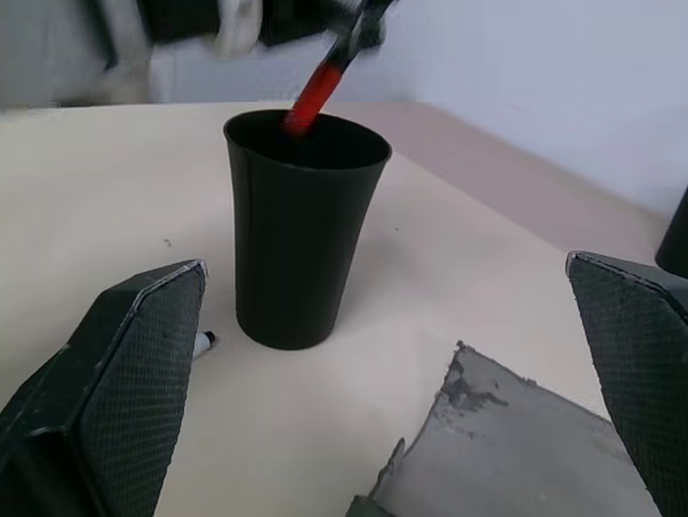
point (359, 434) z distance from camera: 23.8cm
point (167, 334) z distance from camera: 8.1cm
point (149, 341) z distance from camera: 7.4cm
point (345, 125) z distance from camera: 27.0cm
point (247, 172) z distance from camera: 22.4cm
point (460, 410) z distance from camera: 25.5cm
